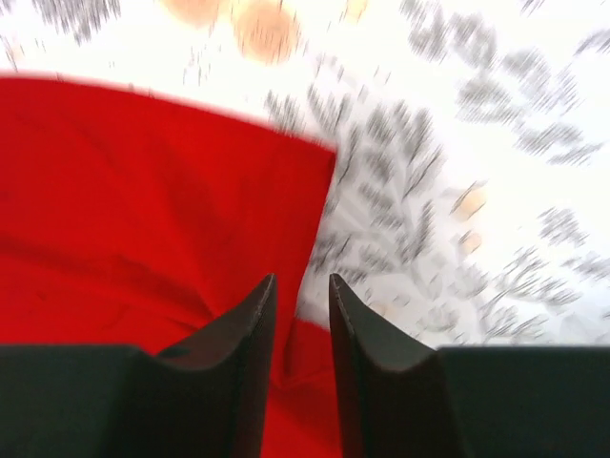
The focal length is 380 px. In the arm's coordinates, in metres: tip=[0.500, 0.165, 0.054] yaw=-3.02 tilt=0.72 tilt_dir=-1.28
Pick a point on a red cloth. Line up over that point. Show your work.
Red cloth: at (149, 209)
Where the gripper would land: (314, 259)
Gap right in the image ≈ -0.084 m
Gap up in the image ≈ 0.024 m
Image right, in the arm's axes = (cos(yaw), sin(yaw)) = (cos(-3.02), sin(-3.02)) = (-0.993, -0.121)
Image up, in the arm's axes = (-sin(yaw), cos(yaw)) = (0.121, -0.993)
Move = gap right × image right + gap up × image up = -0.084 × (-0.993, -0.121) + 0.024 × (0.121, -0.993) = (0.086, -0.014) m
Goal = tip + move = (0.500, 0.165) + (0.086, -0.014) = (0.586, 0.151) m
Length of the move = √(0.086² + (-0.014)²) = 0.087 m
Lined up to begin with (within 0.02 m)? 0.087 ≥ 0.02, so no
